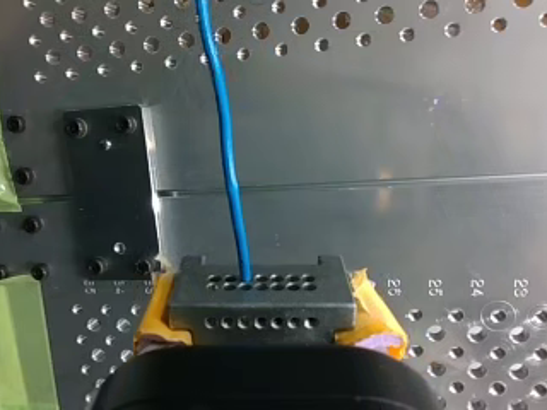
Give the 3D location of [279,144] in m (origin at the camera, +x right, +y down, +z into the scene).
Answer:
(0.003, -0.032, 0.271)

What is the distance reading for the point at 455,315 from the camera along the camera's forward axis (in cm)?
26.9

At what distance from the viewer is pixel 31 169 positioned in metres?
0.30

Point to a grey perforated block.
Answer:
[264, 299]

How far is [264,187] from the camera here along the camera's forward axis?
277mm

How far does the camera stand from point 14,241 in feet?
1.03

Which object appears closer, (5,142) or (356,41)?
(356,41)

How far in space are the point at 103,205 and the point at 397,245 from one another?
166mm

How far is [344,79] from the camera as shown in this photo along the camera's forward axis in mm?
259

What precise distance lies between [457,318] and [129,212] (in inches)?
7.35

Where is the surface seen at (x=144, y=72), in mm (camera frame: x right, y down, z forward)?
(-70, -72, 278)

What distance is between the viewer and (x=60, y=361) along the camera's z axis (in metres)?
0.33

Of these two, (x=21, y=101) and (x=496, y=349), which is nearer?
(x=496, y=349)

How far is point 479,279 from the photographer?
26.3 cm

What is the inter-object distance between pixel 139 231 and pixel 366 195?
0.423 feet

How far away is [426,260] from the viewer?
267mm

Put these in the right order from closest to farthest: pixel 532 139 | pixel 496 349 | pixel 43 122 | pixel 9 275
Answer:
pixel 532 139 → pixel 496 349 → pixel 43 122 → pixel 9 275

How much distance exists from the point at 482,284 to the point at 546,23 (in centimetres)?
12.5

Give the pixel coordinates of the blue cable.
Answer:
(224, 144)
